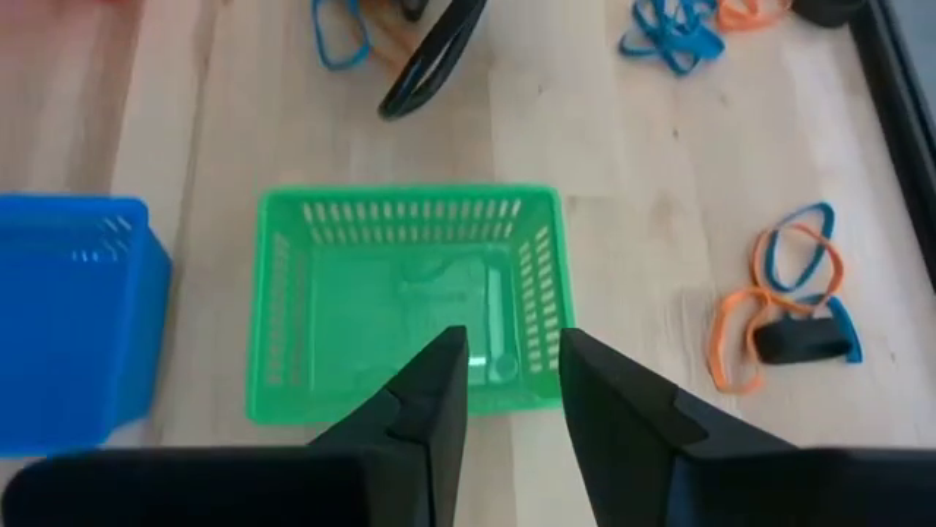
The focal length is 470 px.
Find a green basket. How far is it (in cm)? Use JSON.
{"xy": [395, 262], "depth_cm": 28.4}
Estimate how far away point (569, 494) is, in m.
0.261
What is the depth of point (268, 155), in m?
0.297
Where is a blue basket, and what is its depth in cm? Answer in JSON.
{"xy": [85, 265], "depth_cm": 26.2}
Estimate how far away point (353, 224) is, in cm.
26.4
